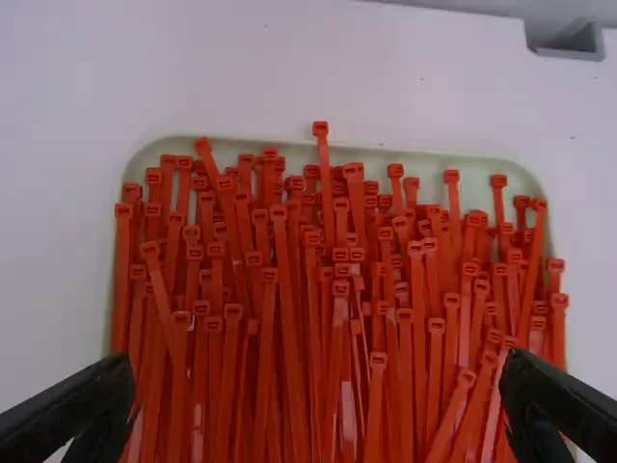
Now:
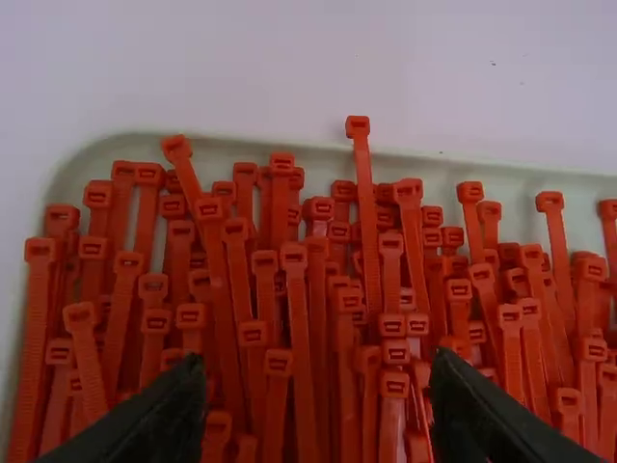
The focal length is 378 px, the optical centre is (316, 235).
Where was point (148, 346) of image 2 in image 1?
[191, 267]
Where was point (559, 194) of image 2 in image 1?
[457, 171]
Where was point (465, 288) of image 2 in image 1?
[388, 232]
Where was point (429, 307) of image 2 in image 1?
[367, 244]
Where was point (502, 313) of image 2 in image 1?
[410, 246]
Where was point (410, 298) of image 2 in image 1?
[353, 239]
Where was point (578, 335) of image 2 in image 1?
[462, 261]
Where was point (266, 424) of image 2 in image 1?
[263, 312]
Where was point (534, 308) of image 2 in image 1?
[433, 244]
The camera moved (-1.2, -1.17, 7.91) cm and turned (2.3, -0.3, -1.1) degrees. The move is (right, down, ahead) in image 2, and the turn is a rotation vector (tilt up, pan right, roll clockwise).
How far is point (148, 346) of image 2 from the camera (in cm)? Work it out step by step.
Match in image 1: (191, 267)
Lens distortion: small
Without the rotation = (191, 267) rotated by (-2.3, 0.3, 1.1) degrees = (192, 280)
Disparity in y = 280 - 346 = -66 px
Pixels from centre = 280 - 235 = 45 px
Depth = (focal length * move down - pixels from centre * move ahead) / disparity = (378 * (-1.17) - 45 * 7.91) / (-66) = (-442.26 - 355.95) / (-66) = -798.21 / (-66) = 12.1 cm
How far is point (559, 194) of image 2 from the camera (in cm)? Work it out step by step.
Match in image 1: (457, 171)
Lens distortion: small
Without the rotation = (457, 171) rotated by (-2.3, 0.3, 1.1) degrees = (459, 189)
Disparity in x = 459 - 559 = -100 px
Pixels from centre = 459 - 316 = 143 px
Depth = (focal length * move right - pixels from centre * move ahead) / disparity = (378 * (-1.2) - 143 * 7.91) / (-100) = (-453.6 - 1131.13) / (-100) = -1584.73 / (-100) = 15.8 cm
